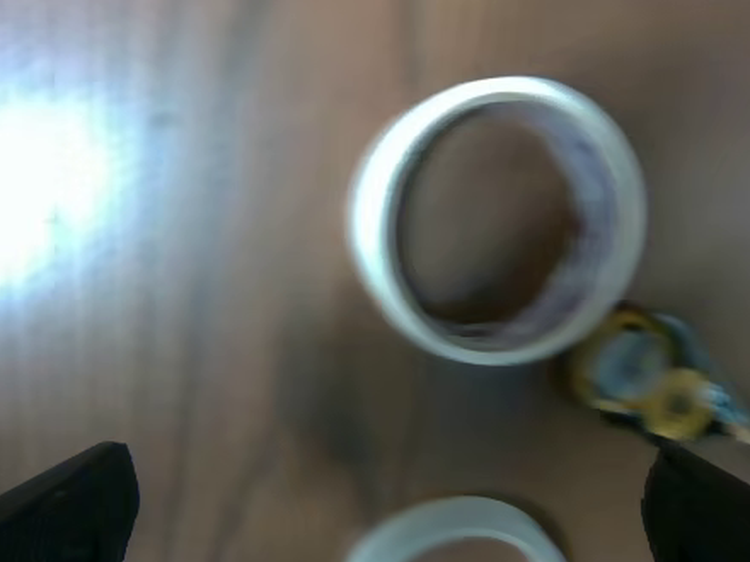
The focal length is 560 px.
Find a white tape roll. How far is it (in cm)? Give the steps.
Position in the image: (583, 140)
Edges: (496, 79), (496, 363)
Span in pixels = 363 - 79 = 284 px
Physical span ≈ 8.9 cm
Depth = focal length · physical span / span in pixels = 560 · 8.9 / 284 = 17.5 cm
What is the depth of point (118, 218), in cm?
17.2
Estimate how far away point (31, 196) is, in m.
0.166
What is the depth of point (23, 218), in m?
0.167
